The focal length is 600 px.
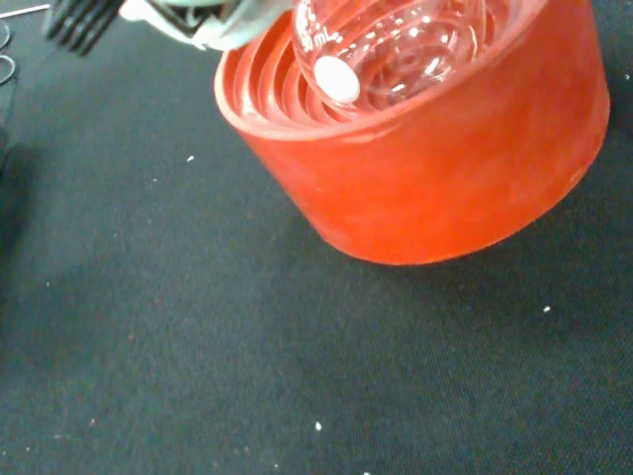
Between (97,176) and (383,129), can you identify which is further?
(97,176)

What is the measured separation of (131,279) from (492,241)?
0.129m

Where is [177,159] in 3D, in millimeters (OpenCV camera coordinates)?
(-59, -33, 251)

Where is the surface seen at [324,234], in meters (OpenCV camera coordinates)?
(0.002, -0.001, 0.172)

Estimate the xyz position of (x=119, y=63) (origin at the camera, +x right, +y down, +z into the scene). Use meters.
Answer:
(-0.113, -0.099, 0.344)

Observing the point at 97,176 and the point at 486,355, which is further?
the point at 97,176

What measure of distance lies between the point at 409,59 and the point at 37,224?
197 mm

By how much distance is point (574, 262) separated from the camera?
0.139m

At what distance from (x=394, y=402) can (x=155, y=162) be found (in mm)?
163

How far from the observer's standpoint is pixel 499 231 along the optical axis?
14.8 cm

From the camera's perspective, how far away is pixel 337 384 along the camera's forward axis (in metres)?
0.149

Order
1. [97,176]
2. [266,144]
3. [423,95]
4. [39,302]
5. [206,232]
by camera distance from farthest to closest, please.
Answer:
[97,176] → [39,302] → [206,232] → [266,144] → [423,95]

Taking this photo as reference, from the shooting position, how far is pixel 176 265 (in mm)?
209

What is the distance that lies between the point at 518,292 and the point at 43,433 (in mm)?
149

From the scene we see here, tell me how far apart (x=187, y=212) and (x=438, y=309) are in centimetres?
11.3

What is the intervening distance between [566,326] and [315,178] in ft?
0.211

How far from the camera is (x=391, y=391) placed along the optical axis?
14.1 cm

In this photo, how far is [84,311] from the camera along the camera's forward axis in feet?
0.715

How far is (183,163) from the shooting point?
0.811ft

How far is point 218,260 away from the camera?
0.200m

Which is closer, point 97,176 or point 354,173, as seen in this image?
point 354,173

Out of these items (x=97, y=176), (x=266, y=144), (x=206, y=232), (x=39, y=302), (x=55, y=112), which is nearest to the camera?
(x=266, y=144)

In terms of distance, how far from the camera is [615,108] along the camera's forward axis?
0.159 metres
